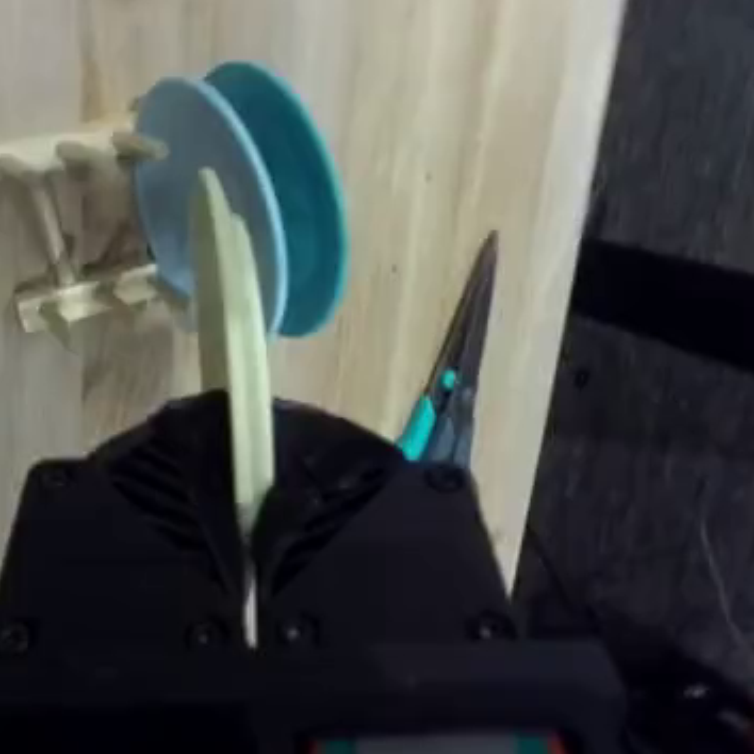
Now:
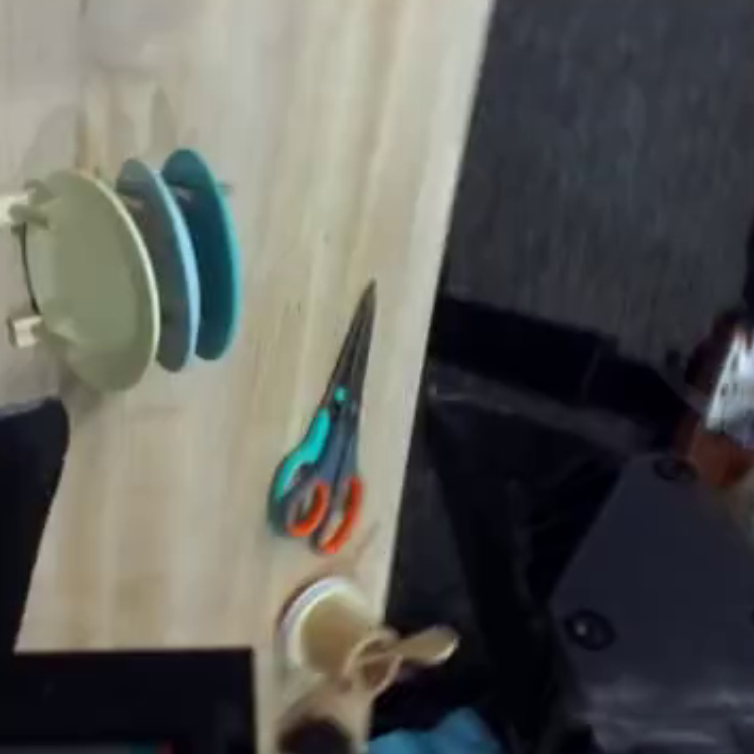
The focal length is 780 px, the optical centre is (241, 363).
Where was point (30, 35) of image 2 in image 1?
out of view
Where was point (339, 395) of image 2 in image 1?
[448, 379]
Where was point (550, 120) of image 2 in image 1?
[735, 26]
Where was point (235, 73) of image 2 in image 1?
out of view
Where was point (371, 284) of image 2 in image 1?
[490, 236]
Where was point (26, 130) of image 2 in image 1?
[16, 58]
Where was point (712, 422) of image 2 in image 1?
out of view
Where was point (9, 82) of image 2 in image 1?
out of view
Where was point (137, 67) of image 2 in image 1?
out of view
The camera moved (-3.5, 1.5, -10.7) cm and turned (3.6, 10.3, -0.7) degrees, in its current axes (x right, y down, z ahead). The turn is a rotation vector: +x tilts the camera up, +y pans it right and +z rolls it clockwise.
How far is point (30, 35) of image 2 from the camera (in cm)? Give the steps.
In image 1: out of view, so can't triangulate
Depth by eye ≈ 40.7 cm
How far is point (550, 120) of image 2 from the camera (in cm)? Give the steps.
In image 1: (735, 26)
Lens distortion: small
With the camera's turn undone = (735, 26) rotated by (-3.6, -10.3, 0.7) degrees = (552, 114)
Parallax in y = 114 - 120 = -6 px, too small to triangulate
Depth by eye ≈ 204.0 cm
